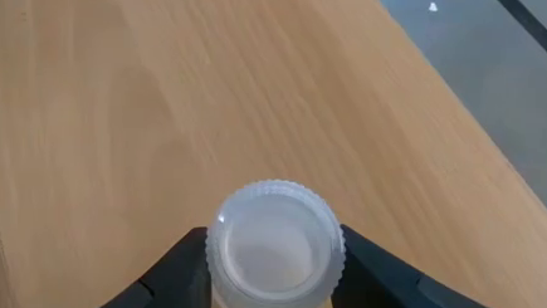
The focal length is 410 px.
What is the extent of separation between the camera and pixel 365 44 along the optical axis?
0.194 m

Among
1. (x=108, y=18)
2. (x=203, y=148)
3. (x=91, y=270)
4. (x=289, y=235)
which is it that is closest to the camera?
(x=289, y=235)

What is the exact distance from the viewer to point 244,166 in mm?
161

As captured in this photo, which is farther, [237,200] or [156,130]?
[156,130]

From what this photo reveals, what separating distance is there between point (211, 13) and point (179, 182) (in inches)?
3.36

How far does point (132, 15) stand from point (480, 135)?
16.2cm

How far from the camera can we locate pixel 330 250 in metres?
0.091

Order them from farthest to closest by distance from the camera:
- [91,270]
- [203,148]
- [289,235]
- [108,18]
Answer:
[108,18], [203,148], [91,270], [289,235]

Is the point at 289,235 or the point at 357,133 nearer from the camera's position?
the point at 289,235

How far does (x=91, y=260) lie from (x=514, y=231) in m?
0.160

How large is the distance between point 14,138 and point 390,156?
0.501 feet

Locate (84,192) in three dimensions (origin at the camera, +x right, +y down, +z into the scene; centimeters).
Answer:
(-7.2, 1.5, 14.9)

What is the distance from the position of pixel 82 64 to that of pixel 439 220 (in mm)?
161

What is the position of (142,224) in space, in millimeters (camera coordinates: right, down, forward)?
(-49, 26, 147)

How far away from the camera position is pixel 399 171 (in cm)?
16.9

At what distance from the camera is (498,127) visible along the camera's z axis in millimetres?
1430

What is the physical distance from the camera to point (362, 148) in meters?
0.171

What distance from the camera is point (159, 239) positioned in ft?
0.478

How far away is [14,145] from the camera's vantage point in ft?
0.505

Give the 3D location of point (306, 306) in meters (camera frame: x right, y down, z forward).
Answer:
(0.007, 0.033, 0.089)

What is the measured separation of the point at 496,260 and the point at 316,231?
10.2 centimetres

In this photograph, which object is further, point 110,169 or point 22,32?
point 22,32

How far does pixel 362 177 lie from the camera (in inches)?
6.52
